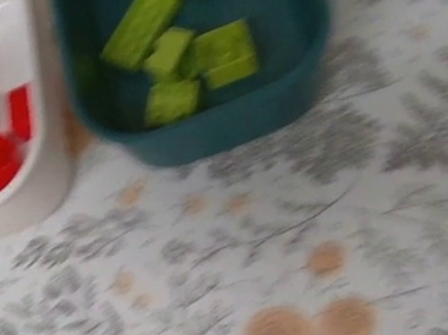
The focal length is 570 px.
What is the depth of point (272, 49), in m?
0.387
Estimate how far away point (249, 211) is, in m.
0.359
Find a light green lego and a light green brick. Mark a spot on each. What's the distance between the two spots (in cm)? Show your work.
Light green lego: at (151, 13), depth: about 41.5 cm
Light green brick: at (227, 57), depth: about 37.4 cm
Gap in the image plane: about 6.9 cm
Depth gap = 41.5 - 37.4 = 4.1 cm
Total distance = sqrt(gap in the image plane^2 + depth gap^2) = sqrt(6.9^2 + 4.1^2) = 8.0 cm
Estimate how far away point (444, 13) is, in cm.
35.8
